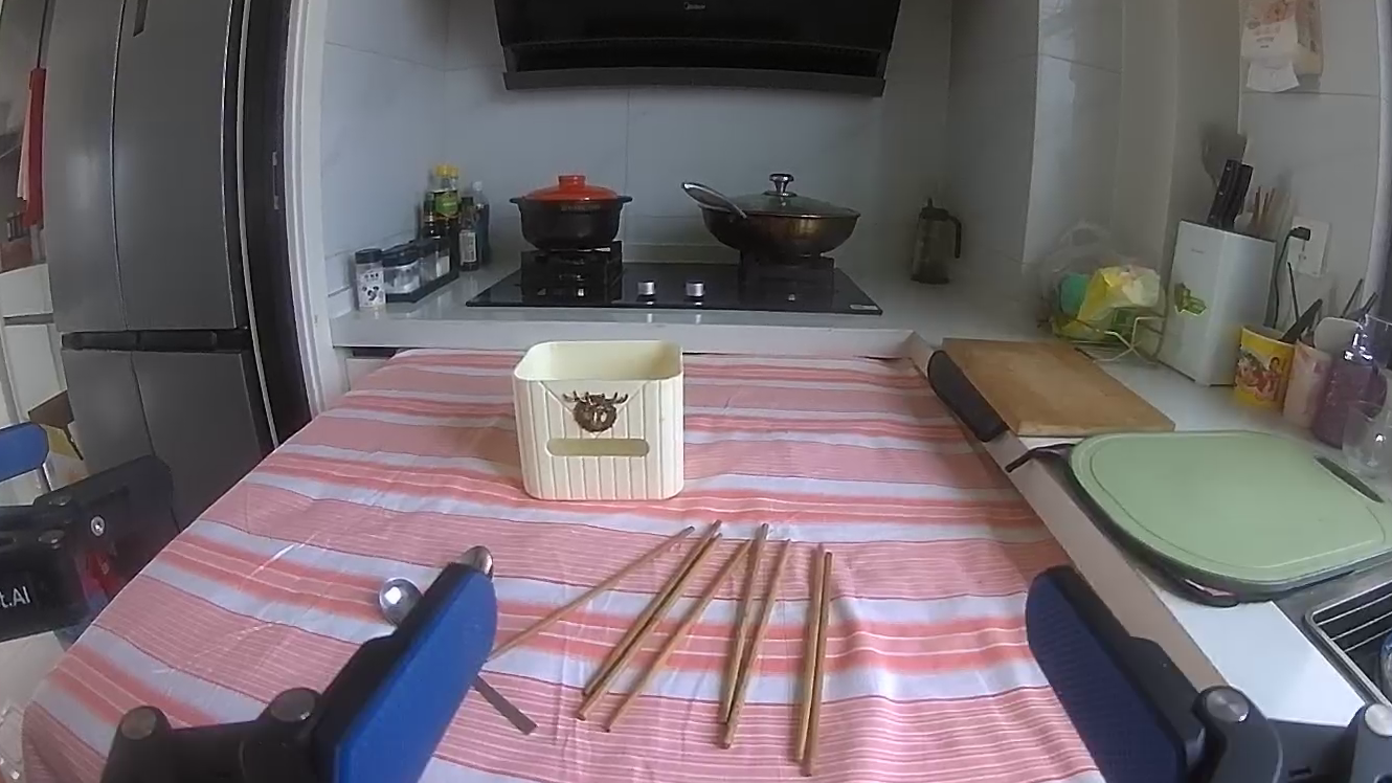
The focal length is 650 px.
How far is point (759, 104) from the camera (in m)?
1.451
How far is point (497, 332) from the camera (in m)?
0.995
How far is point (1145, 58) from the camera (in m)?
0.901
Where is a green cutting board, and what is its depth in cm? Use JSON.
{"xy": [1254, 514], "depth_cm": 45.7}
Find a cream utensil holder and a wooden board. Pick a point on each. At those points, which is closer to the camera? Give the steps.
Cream utensil holder: at (598, 410), depth ~ 57.5 cm
Wooden board: at (1045, 386), depth ~ 74.8 cm
Depths: 57.5 < 74.8
Closer to the camera: cream utensil holder
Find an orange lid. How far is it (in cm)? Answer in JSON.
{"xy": [568, 188], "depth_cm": 120.5}
